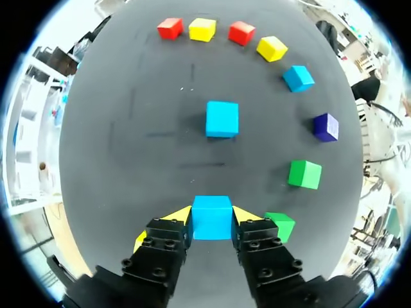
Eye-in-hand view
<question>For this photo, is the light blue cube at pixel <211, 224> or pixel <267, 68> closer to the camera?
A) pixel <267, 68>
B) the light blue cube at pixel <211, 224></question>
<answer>B</answer>
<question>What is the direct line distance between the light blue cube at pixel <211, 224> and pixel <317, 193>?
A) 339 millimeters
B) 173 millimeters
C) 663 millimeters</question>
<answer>B</answer>
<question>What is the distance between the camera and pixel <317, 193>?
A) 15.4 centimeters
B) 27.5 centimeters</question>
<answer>A</answer>
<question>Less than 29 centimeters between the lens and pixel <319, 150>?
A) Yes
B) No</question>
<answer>A</answer>
